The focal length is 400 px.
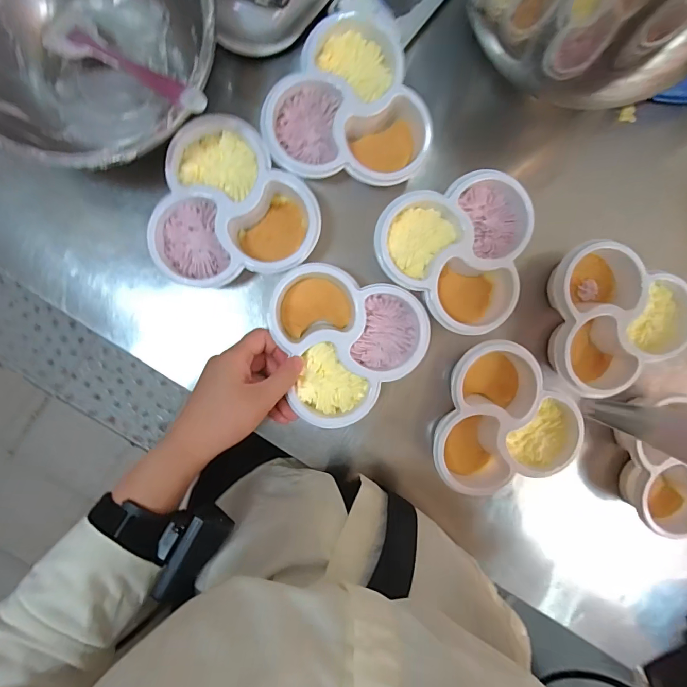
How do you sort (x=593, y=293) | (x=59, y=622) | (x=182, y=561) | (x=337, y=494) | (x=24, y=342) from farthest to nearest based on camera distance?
(x=24, y=342) → (x=593, y=293) → (x=337, y=494) → (x=182, y=561) → (x=59, y=622)

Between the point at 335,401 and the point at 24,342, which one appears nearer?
the point at 335,401

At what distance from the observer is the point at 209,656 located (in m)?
0.18

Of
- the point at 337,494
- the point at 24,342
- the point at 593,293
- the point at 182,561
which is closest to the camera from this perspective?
the point at 182,561

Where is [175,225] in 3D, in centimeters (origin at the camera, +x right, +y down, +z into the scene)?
(-14.8, -10.4, 35.3)

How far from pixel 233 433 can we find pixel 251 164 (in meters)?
0.23

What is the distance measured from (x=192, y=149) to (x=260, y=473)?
1.022 ft

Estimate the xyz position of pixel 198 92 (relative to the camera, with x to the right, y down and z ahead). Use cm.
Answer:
(-10.4, -18.0, 28.8)

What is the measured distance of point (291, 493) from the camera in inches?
14.14

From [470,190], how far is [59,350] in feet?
3.75

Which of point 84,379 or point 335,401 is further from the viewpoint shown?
point 84,379

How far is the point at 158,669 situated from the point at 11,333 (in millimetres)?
1248

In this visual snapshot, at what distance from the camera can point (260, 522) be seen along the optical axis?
331 mm

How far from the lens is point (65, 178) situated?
37.1cm

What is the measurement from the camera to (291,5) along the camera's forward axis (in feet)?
1.15

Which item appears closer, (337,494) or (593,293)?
(337,494)

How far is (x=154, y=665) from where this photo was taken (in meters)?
0.18

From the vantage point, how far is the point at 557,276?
0.37 meters

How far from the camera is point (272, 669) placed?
17.0 centimetres

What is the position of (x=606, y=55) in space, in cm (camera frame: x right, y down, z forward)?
(20.0, -21.8, 30.5)

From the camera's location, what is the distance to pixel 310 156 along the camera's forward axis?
0.36 metres

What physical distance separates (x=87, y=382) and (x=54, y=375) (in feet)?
0.27

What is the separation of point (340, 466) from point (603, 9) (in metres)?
0.43
